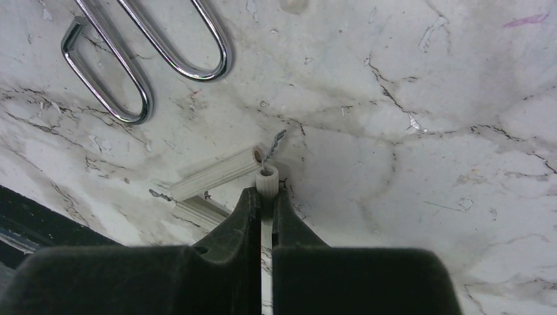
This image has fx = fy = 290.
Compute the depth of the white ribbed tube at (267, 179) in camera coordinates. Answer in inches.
5.3in, roughly.

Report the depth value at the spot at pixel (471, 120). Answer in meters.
Its depth is about 0.110m.

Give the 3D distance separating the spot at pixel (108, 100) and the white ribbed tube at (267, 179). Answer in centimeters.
Close to 9.0cm.

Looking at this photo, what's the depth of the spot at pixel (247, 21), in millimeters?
Looks like 109mm.

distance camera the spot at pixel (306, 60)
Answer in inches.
4.4in or so.

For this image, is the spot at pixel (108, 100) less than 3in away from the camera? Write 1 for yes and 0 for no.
0

